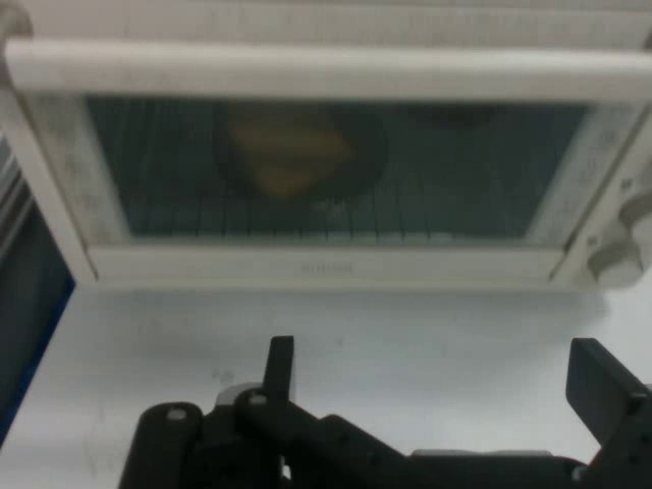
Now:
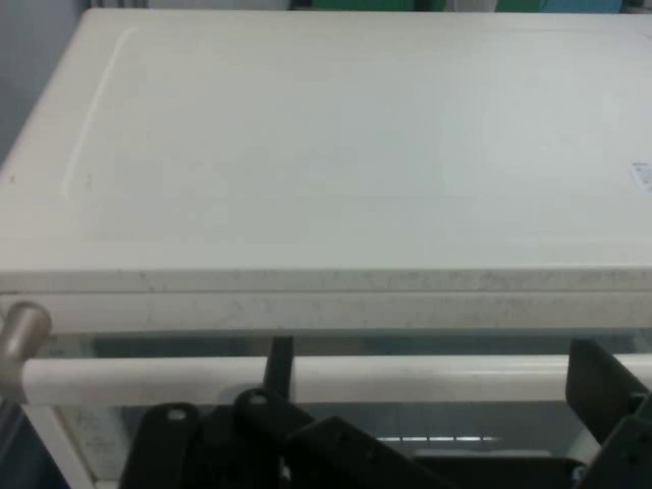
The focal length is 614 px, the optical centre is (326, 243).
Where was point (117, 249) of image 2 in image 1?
out of view
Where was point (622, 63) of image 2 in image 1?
out of view
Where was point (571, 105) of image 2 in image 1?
out of view
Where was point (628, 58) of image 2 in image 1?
out of view
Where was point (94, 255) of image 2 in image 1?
out of view
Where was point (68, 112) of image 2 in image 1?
out of view
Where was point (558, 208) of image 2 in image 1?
out of view
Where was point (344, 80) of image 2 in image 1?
out of view
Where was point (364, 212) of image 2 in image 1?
out of view
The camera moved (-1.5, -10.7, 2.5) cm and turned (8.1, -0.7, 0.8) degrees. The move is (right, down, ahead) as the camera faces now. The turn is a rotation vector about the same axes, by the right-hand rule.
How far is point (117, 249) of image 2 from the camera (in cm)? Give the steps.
Same point in image 1: out of view, so can't triangulate
Depth: about 31.5 cm
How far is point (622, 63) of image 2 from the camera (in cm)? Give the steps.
Same point in image 1: out of view, so can't triangulate
Depth: about 46.1 cm
